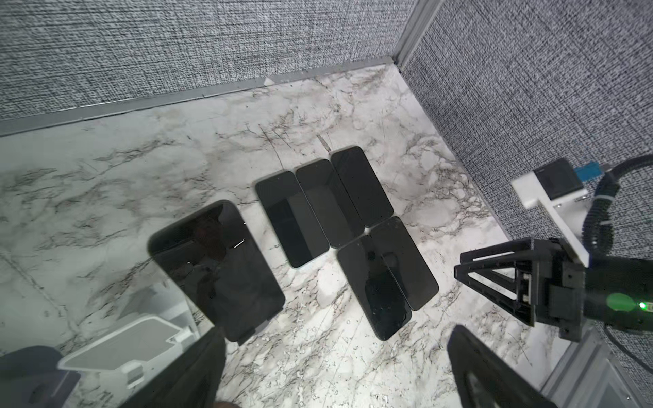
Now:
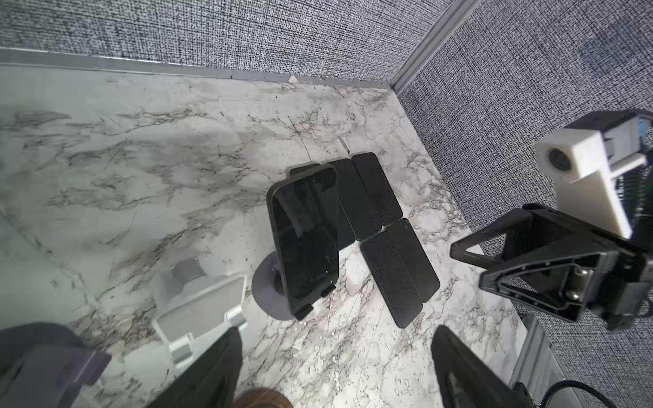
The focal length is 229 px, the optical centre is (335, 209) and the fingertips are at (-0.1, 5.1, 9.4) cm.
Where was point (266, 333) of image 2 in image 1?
[227, 350]
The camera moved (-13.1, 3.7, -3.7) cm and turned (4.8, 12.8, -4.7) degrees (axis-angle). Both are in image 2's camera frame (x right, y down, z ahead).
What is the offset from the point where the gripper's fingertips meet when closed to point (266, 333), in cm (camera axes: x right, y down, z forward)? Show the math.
Same point in image 1: (227, 350)
Lens distortion: small
Corrected for the turn = (227, 350) rotated by (-4.8, -12.8, 4.7) degrees = (130, 390)
Parallax in x = 130 - 266 = -136 px
Pixels from centre = 130 - 335 = -205 px
Depth = (focal length × move right - pixels from centre × move ahead) / parallax = (229 × (-13.1) - (-205) × (-3.7)) / (-136) = (-2999.9 - 758.5) / (-136) = -3758.4 / (-136) = 27.6 cm
Right of the camera ≈ -8.4 cm
Down from the camera ≈ 14.1 cm
From the fingertips = (right, down, depth) - fingertips = (-8.4, 14.1, 27.6) - (-0.1, 5.1, 9.4) = (-8.3, 9.0, 18.2) cm
Between the fingers? no
